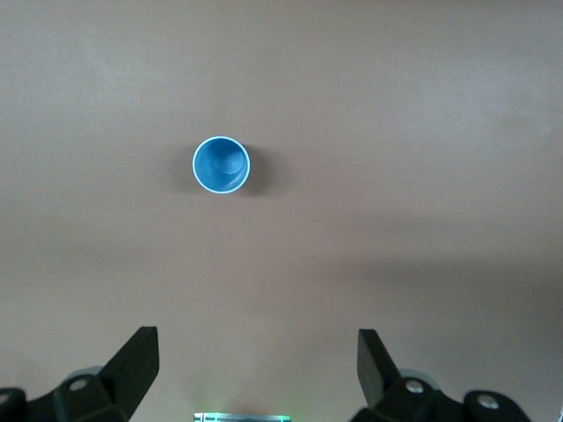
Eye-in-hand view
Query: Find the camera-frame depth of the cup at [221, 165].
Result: 57.0 centimetres
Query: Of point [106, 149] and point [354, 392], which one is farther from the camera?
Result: point [354, 392]
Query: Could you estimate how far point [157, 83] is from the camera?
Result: 53.6 centimetres
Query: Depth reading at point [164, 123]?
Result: 55.1 centimetres
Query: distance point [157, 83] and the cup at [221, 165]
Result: 16.2 centimetres
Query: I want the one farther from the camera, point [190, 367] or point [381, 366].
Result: point [190, 367]
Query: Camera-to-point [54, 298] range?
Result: 61.3 centimetres
